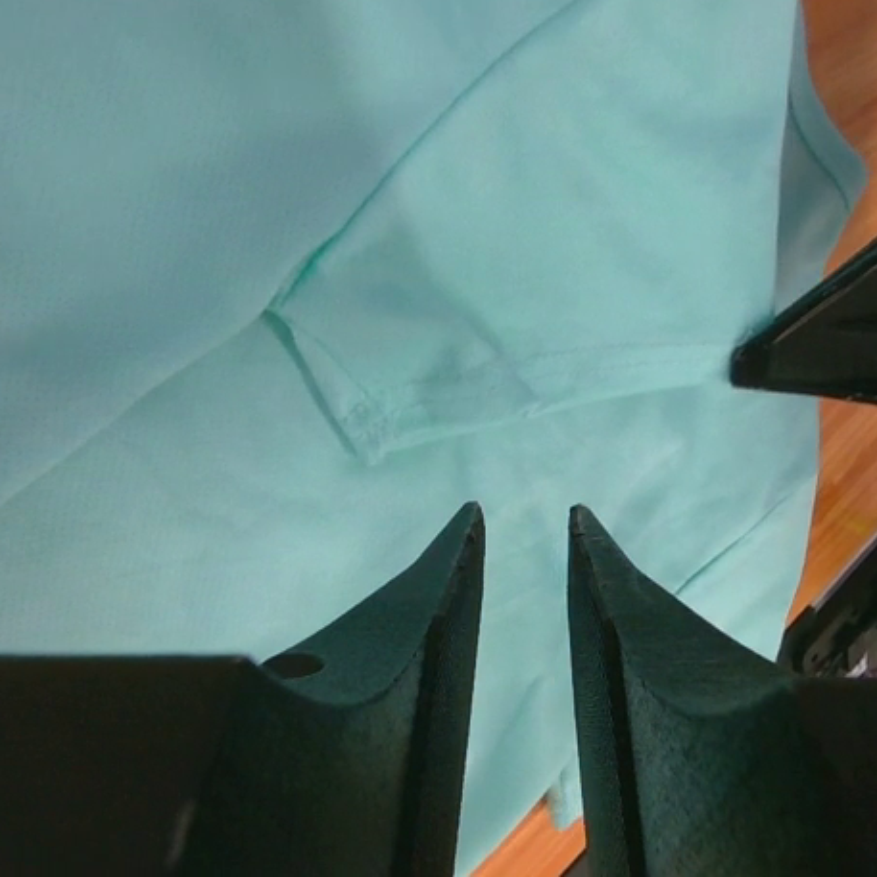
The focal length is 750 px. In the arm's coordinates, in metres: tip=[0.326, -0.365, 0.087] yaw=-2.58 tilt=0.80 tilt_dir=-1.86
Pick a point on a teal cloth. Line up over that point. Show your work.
Teal cloth: at (300, 254)
Where the gripper would land: (367, 423)
Gap right in the image ≈ -0.015 m
Gap up in the image ≈ 0.046 m
Image right, in the arm's axes = (cos(yaw), sin(yaw)) = (cos(-2.58), sin(-2.58)) = (-0.846, -0.533)
Image up, in the arm's axes = (-sin(yaw), cos(yaw)) = (0.533, -0.846)
Move = gap right · image right + gap up · image up = -0.015 · (-0.846, -0.533) + 0.046 · (0.533, -0.846) = (0.037, -0.031) m
New position = tip + move = (0.326, -0.365) + (0.037, -0.031) = (0.363, -0.396) m
Length of the move = √(0.037² + (-0.031)²) = 0.048 m
Lined up before moving (within 0.02 m)? 0.048 ≥ 0.02, so no
